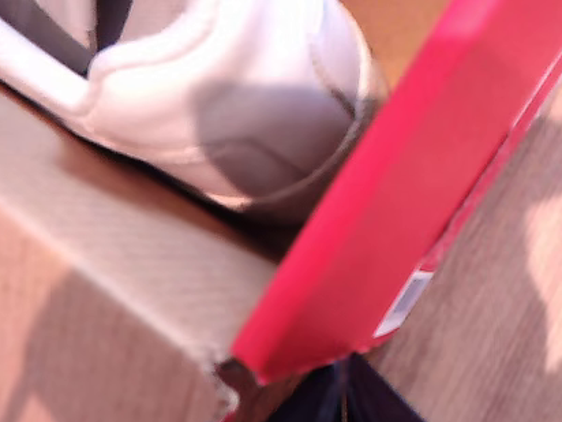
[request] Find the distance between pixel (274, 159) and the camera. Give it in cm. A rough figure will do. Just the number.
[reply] 15
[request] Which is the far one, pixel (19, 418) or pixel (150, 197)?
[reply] pixel (150, 197)
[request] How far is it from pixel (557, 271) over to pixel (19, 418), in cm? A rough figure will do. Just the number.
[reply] 14
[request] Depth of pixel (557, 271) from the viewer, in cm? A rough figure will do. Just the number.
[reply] 18
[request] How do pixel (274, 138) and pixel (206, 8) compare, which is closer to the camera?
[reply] pixel (206, 8)
